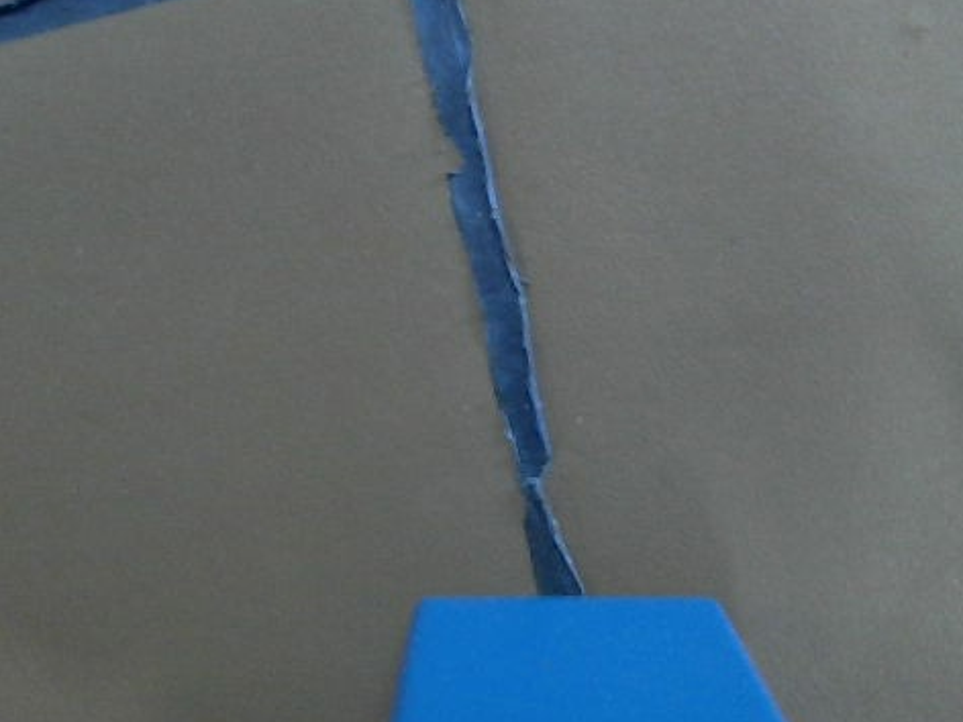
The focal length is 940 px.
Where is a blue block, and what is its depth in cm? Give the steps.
Position in the image: (549, 700)
Endpoints: (398, 702), (772, 702)
Apparent size = 772 − 398 = 374 px
Physical size ≈ 4.4 cm
Depth = focal length × physical size / apparent size = 940 × 4.4 / 374 = 11.1 cm
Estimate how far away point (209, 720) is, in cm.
17.7
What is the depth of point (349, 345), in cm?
17.3
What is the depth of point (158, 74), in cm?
17.4
